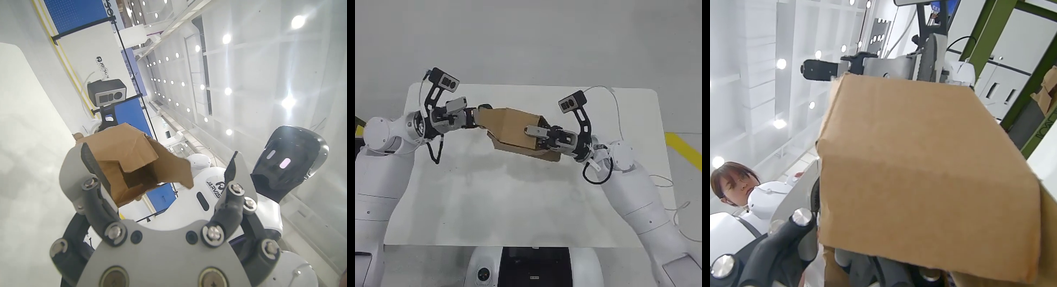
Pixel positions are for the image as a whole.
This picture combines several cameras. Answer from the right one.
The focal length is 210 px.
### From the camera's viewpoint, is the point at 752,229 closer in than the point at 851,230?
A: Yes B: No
B

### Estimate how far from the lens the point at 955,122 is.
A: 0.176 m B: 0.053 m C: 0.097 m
C

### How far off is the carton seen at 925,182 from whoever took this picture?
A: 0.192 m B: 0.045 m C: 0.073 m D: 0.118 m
C

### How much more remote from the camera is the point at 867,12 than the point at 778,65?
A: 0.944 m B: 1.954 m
B

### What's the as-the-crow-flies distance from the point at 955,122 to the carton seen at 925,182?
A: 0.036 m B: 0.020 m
A

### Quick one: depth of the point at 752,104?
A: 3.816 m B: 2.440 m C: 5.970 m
A

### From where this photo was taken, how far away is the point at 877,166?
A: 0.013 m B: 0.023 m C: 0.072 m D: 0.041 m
C

